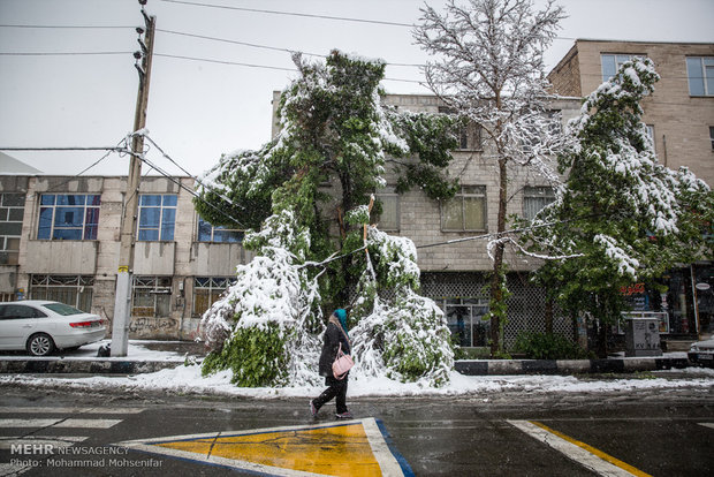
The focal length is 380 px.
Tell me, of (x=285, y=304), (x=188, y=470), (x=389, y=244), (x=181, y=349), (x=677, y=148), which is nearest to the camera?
(x=188, y=470)

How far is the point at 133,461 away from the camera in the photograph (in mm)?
3867

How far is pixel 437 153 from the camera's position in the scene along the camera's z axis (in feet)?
42.9

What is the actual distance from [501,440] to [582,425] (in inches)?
65.1

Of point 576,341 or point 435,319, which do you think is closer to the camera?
point 435,319

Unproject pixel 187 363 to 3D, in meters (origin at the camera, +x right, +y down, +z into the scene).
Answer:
(-4.12, 3.03, 9.20)

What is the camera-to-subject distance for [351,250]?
34.3 ft

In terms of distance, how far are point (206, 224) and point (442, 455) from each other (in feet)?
54.8

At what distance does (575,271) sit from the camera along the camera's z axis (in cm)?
1057

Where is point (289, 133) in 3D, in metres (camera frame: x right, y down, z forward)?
(-1.86, -2.92, 10.49)

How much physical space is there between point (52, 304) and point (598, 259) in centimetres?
1580

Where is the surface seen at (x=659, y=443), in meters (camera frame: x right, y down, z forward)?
(3.72, 2.52, 4.67)

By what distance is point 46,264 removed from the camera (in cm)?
1825

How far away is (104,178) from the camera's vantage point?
18953 mm

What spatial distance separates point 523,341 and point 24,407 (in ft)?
41.1

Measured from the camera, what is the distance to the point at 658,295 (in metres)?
15.7

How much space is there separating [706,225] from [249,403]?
13.9 m

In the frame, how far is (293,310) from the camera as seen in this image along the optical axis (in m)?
8.37

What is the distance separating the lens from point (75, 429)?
4.95 metres

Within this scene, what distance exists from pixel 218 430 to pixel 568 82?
19.9 m

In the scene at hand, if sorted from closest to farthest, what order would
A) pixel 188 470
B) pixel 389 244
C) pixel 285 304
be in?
pixel 188 470 → pixel 285 304 → pixel 389 244

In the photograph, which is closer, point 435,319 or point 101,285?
point 435,319
